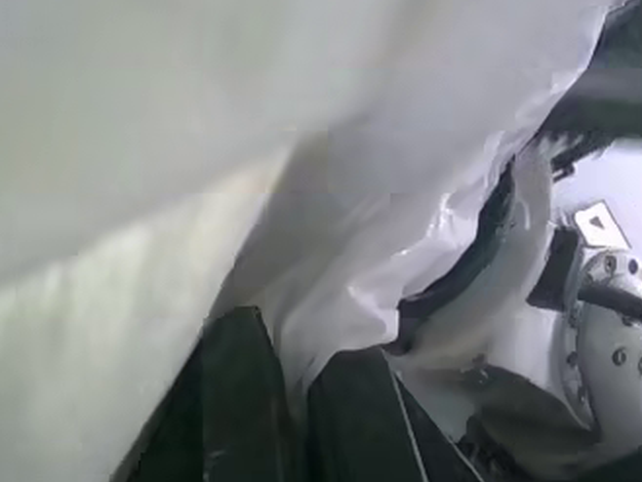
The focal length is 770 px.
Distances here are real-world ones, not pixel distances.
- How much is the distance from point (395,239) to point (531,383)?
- About 13.5 centimetres
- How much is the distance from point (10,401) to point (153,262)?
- About 1.9 centimetres
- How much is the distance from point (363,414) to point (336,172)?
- About 3.1 centimetres
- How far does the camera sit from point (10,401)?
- About 6.6 centimetres
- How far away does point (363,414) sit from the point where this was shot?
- About 7.1 centimetres
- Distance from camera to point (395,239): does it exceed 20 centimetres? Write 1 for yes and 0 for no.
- 0
